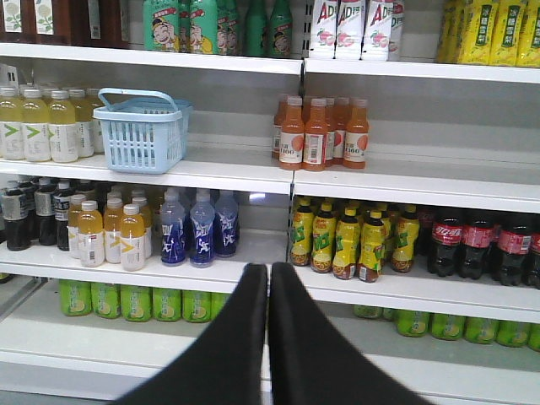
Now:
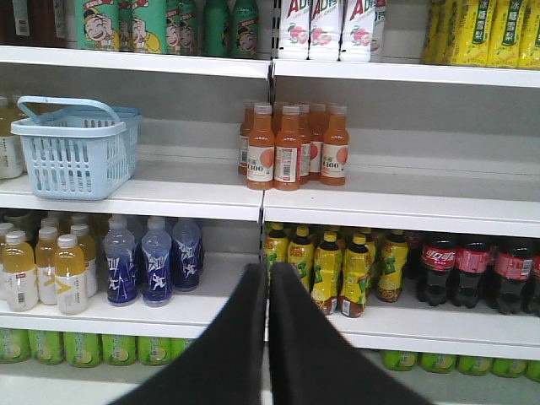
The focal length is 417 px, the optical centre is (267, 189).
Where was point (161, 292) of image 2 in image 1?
[205, 255]
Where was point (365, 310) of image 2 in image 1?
[380, 277]
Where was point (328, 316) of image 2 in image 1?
[347, 281]
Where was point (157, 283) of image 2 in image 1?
[202, 248]
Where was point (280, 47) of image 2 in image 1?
[310, 48]
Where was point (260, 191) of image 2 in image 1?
[290, 171]
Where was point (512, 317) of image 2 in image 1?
[513, 288]
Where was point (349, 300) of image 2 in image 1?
[366, 267]
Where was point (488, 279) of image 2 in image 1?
[492, 256]
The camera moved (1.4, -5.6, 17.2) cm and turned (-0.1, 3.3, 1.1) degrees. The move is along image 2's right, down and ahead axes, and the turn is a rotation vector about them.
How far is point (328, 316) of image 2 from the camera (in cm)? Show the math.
In image 1: (347, 281)
Lens distortion: small
With the camera's turn undone = (347, 281) rotated by (0.1, -3.3, -1.1) degrees = (324, 278)
Disparity in y = 278 - 316 = -38 px
Pixels from centre = 278 - 189 = 89 px
Depth = (focal length × move down - pixels from centre × move ahead) / disparity = (417 × (-5.6) - 89 × 17.2) / (-38) = (-2335.2 - 1530.8) / (-38) = -3866 / (-38) = 101.7 cm
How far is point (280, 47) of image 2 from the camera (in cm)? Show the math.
In image 1: (310, 48)
Lens distortion: small
With the camera's turn undone = (310, 48) rotated by (0.1, -3.3, -1.1) degrees = (283, 47)
Disparity in x = 283 - 280 = 3 px, too small to triangulate
Depth ≈ 88.0 cm
